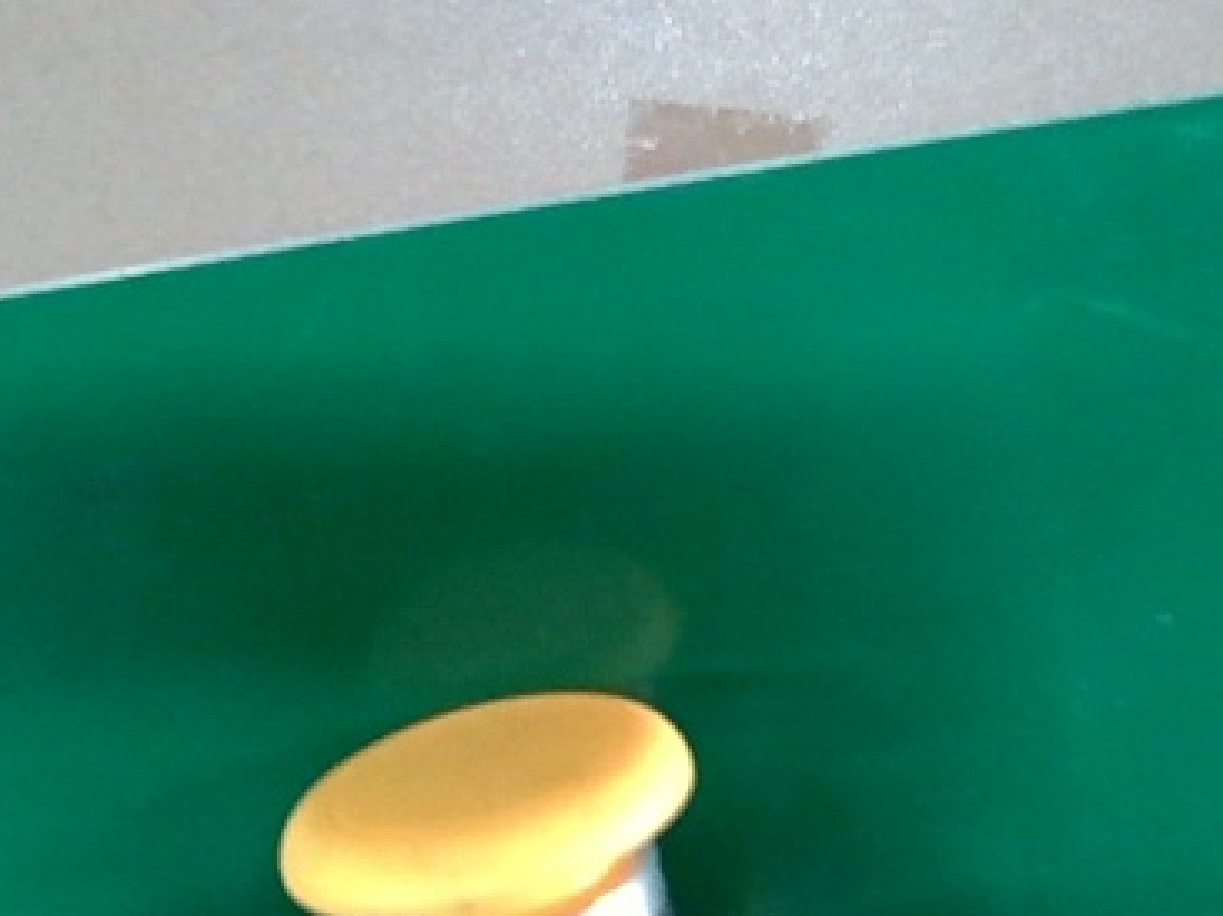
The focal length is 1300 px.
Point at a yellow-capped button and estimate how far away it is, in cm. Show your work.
Position in the image: (489, 817)
Opposite edges: (286, 875), (694, 759)
Size in the image = √((694 - 286)² + (875 - 759)²) = 424 px
Physical size ≈ 4.0 cm
Depth = focal length · physical size / size in the image = 1300 · 4.0 / 424 = 12.3 cm
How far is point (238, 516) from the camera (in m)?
0.130
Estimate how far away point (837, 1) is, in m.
0.185
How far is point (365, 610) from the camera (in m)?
0.133
